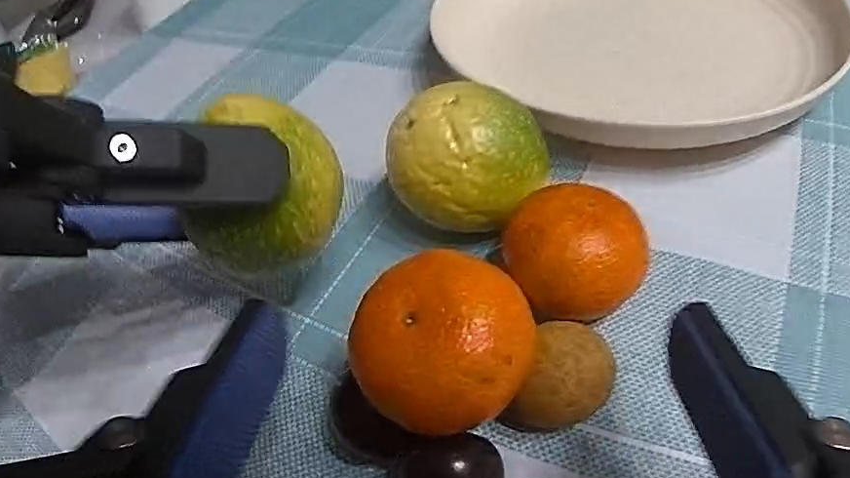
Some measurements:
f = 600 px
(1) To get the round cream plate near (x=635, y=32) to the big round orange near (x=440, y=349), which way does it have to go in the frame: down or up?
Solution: down
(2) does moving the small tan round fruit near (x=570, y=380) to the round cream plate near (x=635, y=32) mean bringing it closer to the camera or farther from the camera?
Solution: farther
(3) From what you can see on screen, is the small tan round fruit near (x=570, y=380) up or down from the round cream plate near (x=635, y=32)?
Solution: down
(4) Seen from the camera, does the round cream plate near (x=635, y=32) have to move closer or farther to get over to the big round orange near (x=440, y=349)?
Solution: closer
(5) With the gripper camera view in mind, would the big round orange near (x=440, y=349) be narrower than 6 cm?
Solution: yes
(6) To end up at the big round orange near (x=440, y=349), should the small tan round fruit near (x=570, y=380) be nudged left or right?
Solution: left
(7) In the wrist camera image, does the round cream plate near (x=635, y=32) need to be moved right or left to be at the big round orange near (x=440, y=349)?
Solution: left
